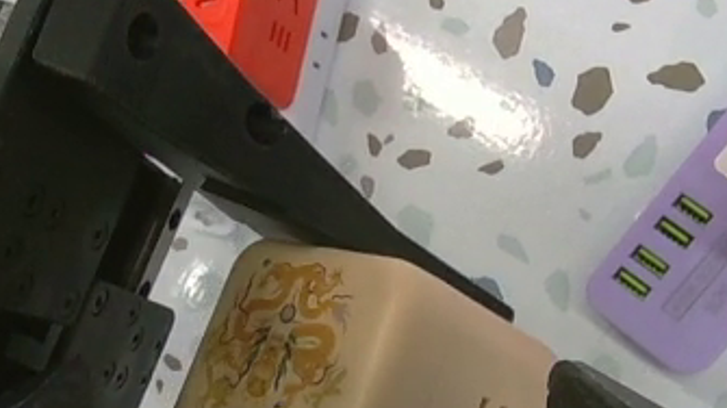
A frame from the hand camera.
Prompt: Which way should the camera pan to bring the purple power strip to the middle of the frame: left or right?
Response: Right

Prompt: Is it false that the purple power strip sits right of the photo's centre?
Response: No

